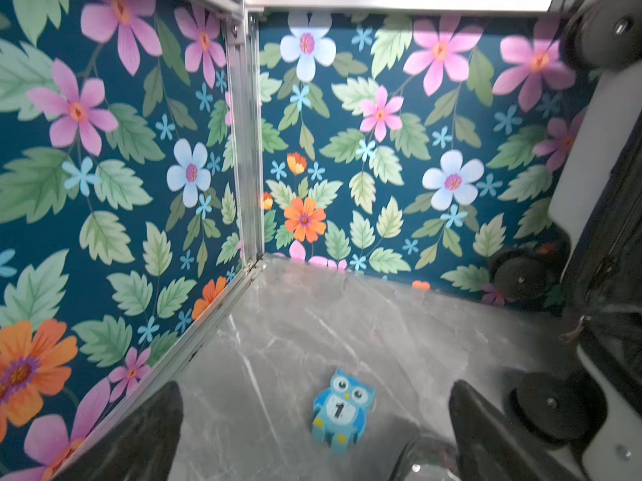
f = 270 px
<question>Checking: how far is the spot at pixel (437,208) from the spot at pixel (605,277)? Give it in mm.</question>
<answer>About 221 millimetres apart.</answer>
<question>Checking: how far is the spot at pixel (308,38) from the spot at pixel (570,140)? Give it in mm.</question>
<answer>About 404 millimetres apart.</answer>
<question>Checking: how far is the spot at pixel (129,108) from the spot at pixel (550,159)? Give it in mm.</question>
<answer>About 550 millimetres apart.</answer>
<question>Could you figure out which of the spot at pixel (265,91) and the spot at pixel (605,277) is farther away?</question>
<answer>The spot at pixel (265,91), by depth.</answer>
